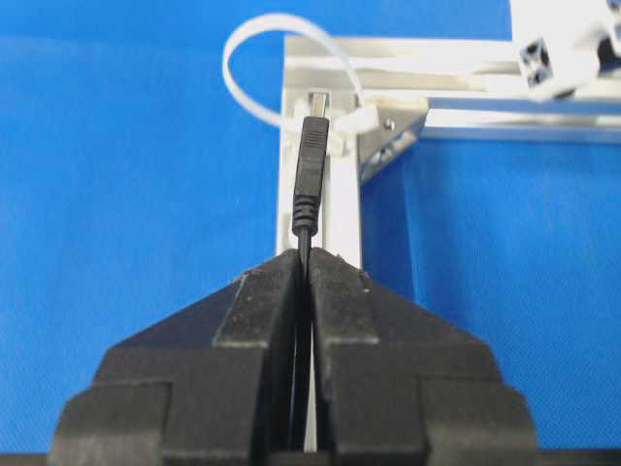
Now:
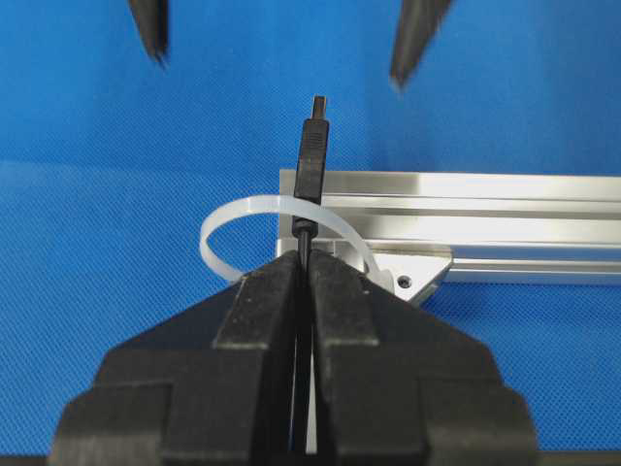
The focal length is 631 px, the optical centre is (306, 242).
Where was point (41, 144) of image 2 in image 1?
[79, 27]
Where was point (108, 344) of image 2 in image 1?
[141, 181]
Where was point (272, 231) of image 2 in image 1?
[278, 97]
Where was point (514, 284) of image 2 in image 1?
[482, 141]
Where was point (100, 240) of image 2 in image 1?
[132, 103]
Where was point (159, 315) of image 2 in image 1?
[184, 160]
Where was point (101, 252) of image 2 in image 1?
[133, 112]
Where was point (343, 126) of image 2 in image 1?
[339, 15]
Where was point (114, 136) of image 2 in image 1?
[141, 21]
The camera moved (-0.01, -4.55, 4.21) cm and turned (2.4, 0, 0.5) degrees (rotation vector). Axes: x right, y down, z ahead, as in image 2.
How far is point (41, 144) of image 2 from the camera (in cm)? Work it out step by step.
Same point in image 1: (79, 27)
Lens distortion: small
Without the rotation = (79, 27) rotated by (-2.4, 0, -0.5) degrees = (80, 58)
Disparity in y = 58 - 144 = -86 px
Pixels from centre = 58 - 242 = -184 px
Depth = (focal length * move down - pixels from centre * move ahead) / disparity = (631 * (-4.55) - (-184) * 4.21) / (-86) = (-2871.05 - (-774.64)) / (-86) = -2096.41 / (-86) = 24.4 cm
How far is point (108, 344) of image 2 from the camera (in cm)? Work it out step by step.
Same point in image 1: (141, 181)
Lens distortion: small
Without the rotation = (141, 181) rotated by (-2.4, 0, -0.5) degrees = (141, 209)
Disparity in y = 209 - 344 = -135 px
Pixels from centre = 209 - 242 = -33 px
Depth = (focal length * move down - pixels from centre * move ahead) / disparity = (631 * (-4.55) - (-33) * 4.21) / (-135) = (-2871.05 - (-138.93)) / (-135) = -2732.12 / (-135) = 20.2 cm
